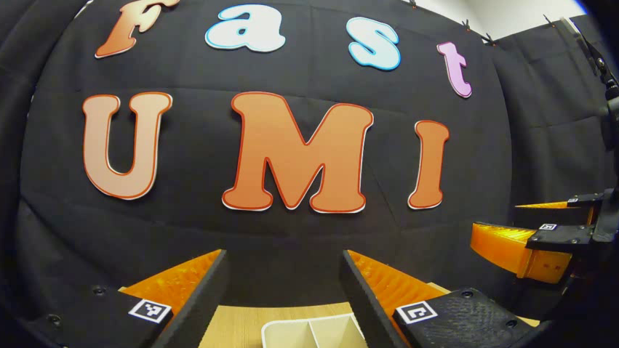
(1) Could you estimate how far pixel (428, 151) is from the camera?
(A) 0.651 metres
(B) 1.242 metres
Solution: (A) 0.651 metres
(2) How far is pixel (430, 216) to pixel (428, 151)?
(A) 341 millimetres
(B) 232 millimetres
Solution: (B) 232 millimetres
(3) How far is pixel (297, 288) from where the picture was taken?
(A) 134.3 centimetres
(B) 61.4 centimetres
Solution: (B) 61.4 centimetres
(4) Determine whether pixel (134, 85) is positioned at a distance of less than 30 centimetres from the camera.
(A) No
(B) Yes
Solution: (A) No
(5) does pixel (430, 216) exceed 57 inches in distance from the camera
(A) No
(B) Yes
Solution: (A) No
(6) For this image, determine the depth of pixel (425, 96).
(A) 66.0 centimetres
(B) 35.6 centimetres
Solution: (A) 66.0 centimetres
